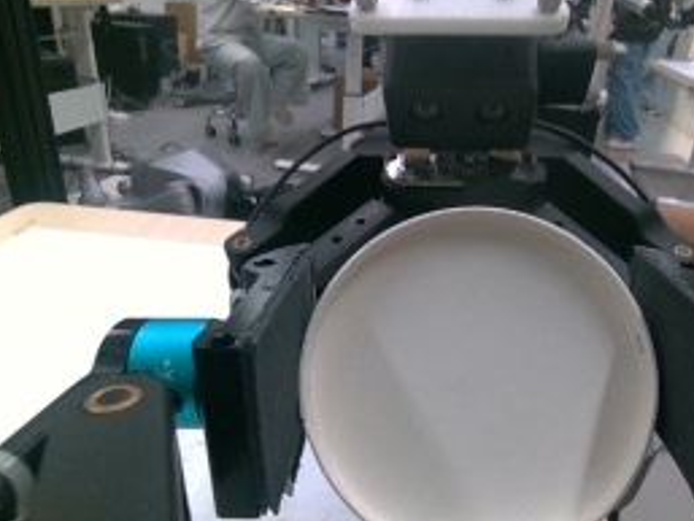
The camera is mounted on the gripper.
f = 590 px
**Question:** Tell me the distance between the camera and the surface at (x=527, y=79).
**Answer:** 6.3 inches

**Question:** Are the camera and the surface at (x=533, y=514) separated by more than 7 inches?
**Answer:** no

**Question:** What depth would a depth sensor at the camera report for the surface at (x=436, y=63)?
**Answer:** 6.3 inches

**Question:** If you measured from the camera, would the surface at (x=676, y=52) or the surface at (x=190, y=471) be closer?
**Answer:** the surface at (x=190, y=471)

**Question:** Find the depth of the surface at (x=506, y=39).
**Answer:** 6.2 inches

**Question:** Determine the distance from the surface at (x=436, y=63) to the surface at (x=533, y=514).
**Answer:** 4.9 inches

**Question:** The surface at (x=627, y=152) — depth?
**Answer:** 126.8 inches

